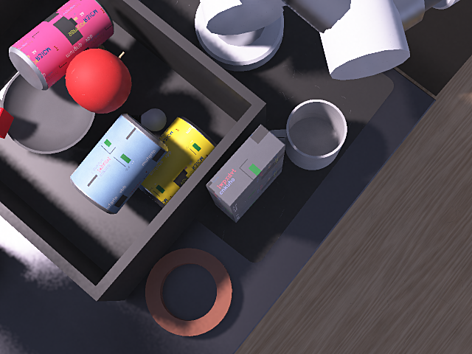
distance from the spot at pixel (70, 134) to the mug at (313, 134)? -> roughly 331 mm
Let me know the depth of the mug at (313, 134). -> roughly 1023 mm
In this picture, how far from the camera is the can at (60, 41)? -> roughly 884 mm
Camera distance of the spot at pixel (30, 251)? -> roughly 1016 mm
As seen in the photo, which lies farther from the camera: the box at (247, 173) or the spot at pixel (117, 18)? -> the spot at pixel (117, 18)
